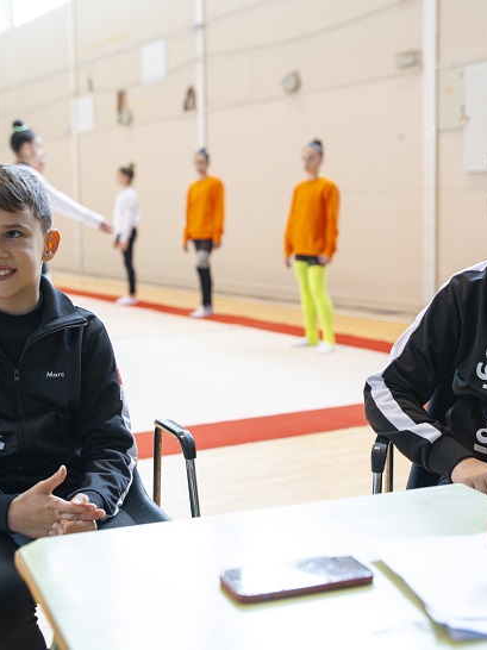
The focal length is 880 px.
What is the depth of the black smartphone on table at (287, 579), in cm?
100.8
